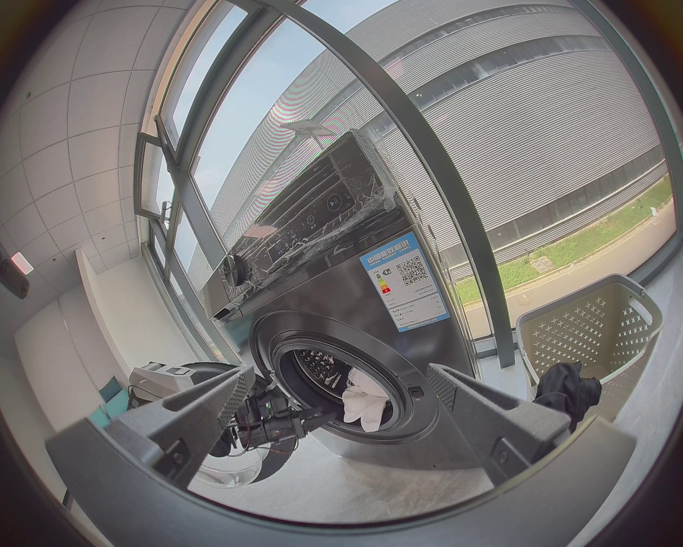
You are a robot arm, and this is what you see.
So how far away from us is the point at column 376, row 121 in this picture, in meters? 0.543 m, roughly.
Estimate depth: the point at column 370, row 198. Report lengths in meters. Its depth is about 0.172 m.
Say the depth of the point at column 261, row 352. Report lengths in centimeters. That's 42.4 cm.
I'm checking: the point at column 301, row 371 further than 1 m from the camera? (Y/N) N.
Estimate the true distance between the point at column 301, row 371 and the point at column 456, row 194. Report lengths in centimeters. That's roughly 68.6 cm.
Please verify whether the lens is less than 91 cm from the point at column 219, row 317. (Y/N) Y.
